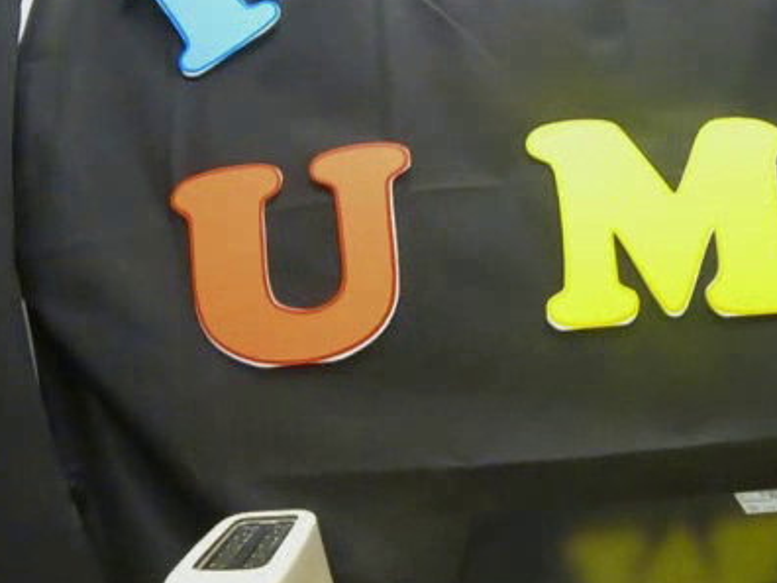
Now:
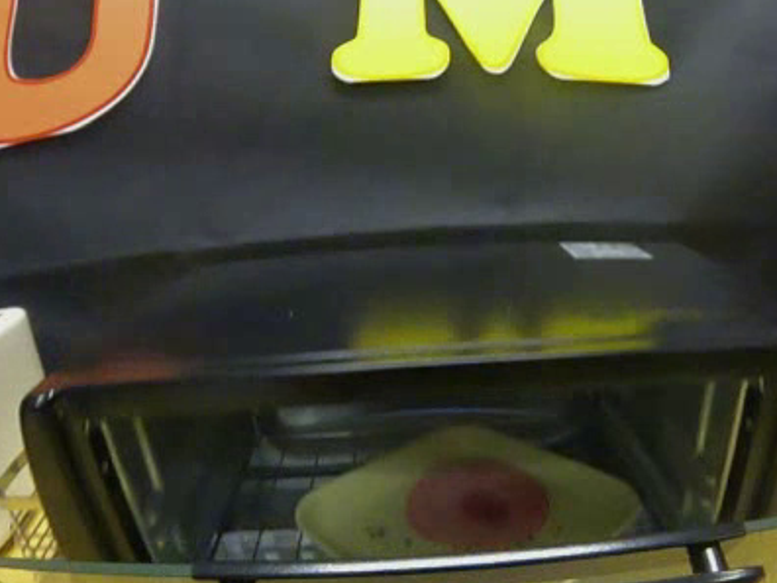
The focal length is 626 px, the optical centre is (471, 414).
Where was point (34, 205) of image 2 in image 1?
[305, 418]
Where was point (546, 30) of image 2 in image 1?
[712, 270]
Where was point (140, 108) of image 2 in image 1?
[390, 342]
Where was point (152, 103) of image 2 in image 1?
[399, 336]
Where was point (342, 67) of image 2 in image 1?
[556, 317]
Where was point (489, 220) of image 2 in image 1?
[676, 439]
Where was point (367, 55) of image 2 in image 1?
[575, 306]
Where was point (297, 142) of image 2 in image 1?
[520, 378]
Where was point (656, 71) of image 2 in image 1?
out of view
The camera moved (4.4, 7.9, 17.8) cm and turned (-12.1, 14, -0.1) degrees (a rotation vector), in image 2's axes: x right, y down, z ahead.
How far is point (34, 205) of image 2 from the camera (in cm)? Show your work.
Same point in image 1: (305, 418)
Lens distortion: too large to triangulate
Depth ≈ 43.1 cm
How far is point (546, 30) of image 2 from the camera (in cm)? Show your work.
Same point in image 1: (712, 270)
Lens distortion: too large to triangulate
Depth ≈ 47.4 cm
